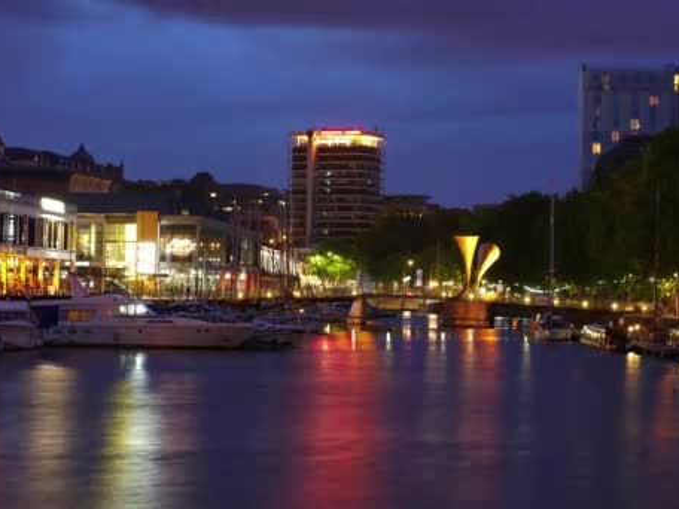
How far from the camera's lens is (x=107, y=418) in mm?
52666

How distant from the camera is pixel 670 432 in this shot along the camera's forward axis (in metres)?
50.8

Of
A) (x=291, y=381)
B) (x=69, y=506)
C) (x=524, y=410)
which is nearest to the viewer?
(x=69, y=506)

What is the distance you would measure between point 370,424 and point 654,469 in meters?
12.9

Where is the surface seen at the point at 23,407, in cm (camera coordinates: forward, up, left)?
(5729, -566, 1172)

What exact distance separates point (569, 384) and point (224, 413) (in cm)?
2403

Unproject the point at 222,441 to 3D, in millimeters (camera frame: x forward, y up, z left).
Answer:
(46469, -5634, 3522)

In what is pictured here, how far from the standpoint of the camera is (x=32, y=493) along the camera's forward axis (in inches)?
1391

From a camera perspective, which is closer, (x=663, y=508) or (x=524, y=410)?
(x=663, y=508)

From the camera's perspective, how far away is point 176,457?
41707mm

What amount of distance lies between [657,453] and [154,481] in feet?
51.5

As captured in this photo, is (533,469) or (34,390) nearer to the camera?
(533,469)

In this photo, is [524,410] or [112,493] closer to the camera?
[112,493]

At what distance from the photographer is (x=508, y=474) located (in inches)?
1570

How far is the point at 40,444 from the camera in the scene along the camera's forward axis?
147 feet

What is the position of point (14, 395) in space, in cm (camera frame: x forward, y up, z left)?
(6267, -570, 1318)

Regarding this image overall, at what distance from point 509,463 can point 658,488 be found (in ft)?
17.9

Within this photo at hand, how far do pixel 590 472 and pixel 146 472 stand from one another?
11.6 metres

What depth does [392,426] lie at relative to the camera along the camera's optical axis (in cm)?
5129

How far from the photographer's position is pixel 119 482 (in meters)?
36.5

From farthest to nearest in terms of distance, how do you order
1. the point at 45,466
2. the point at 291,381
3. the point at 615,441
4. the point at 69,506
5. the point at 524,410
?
the point at 291,381 → the point at 524,410 → the point at 615,441 → the point at 45,466 → the point at 69,506

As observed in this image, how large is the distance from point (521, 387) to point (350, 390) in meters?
9.22

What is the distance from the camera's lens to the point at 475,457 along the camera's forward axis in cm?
4283
